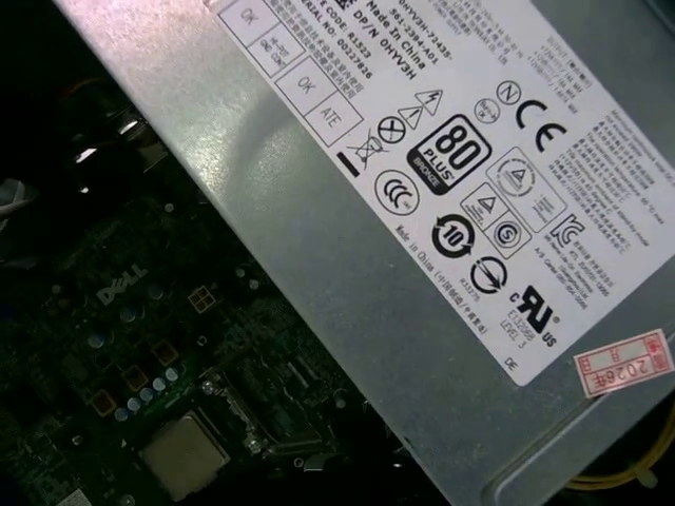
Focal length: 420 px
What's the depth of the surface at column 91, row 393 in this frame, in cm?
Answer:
approx. 20.0 centimetres
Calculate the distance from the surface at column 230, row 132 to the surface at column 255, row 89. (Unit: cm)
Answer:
approx. 0.8 centimetres
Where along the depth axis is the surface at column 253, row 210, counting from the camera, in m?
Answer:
approx. 0.065 metres
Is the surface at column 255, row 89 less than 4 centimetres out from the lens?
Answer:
nope
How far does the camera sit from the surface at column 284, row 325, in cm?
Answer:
approx. 20.5 centimetres
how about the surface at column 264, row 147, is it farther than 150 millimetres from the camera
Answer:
nope
